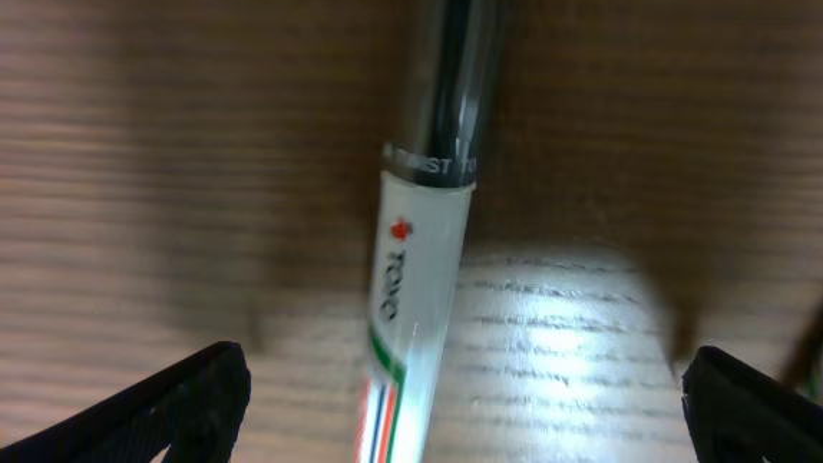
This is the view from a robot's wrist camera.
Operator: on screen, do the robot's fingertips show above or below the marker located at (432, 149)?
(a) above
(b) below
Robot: (b)
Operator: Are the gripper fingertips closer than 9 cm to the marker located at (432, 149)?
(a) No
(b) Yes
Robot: (b)
